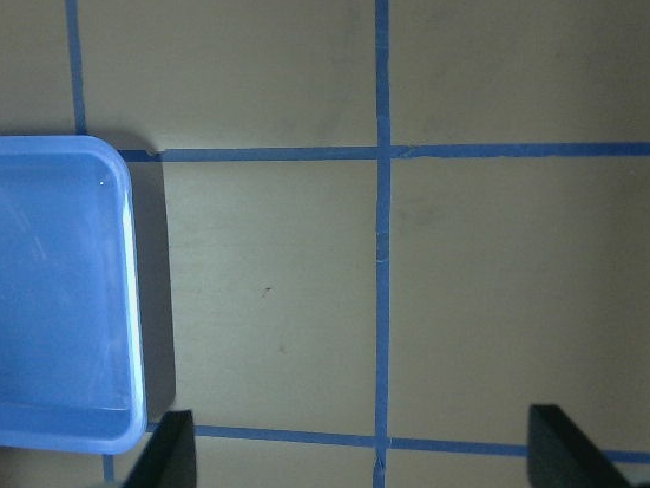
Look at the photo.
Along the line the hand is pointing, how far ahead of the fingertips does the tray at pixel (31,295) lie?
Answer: roughly 12.2 in
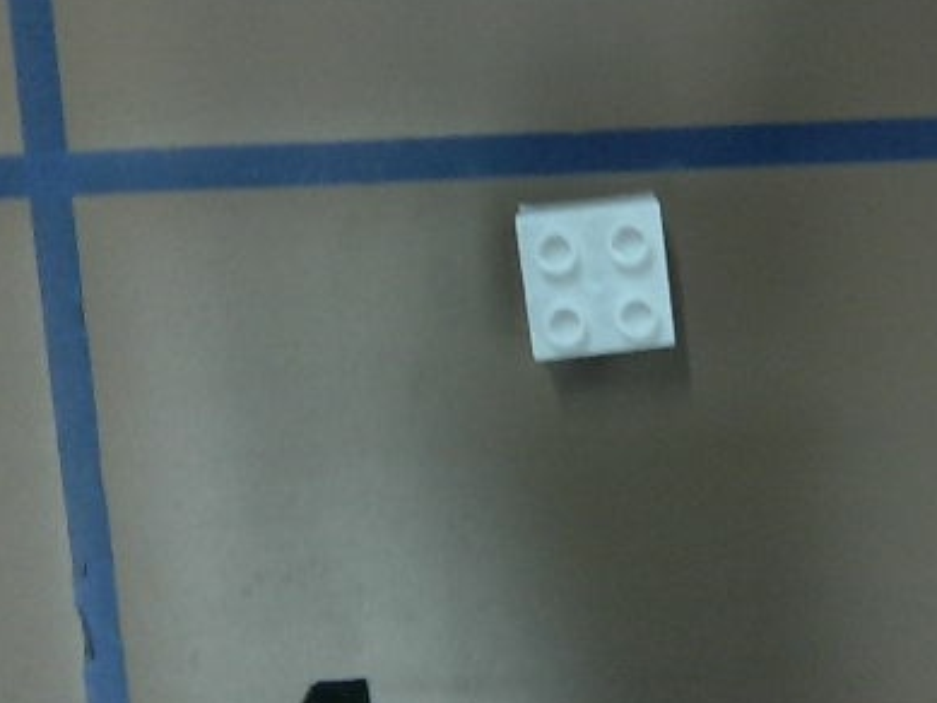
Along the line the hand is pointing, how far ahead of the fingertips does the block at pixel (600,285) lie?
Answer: roughly 3.5 in
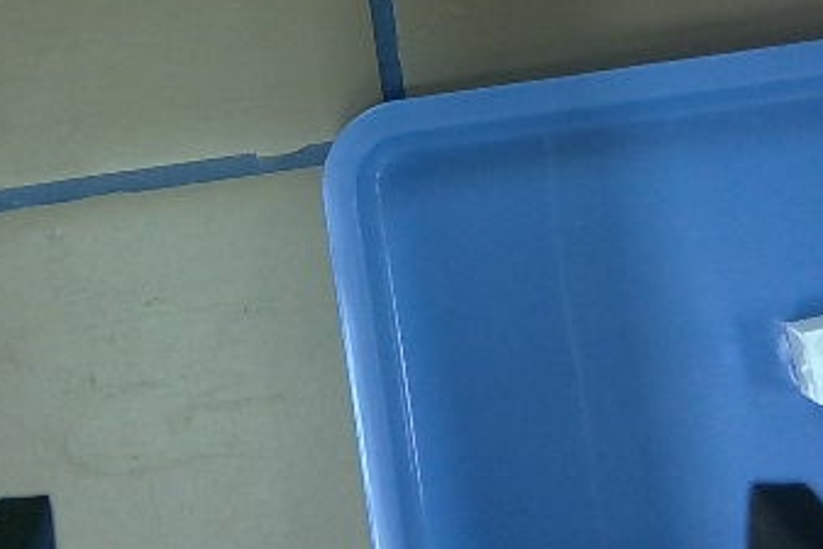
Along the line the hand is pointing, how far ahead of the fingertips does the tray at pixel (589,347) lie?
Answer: roughly 13.0 in
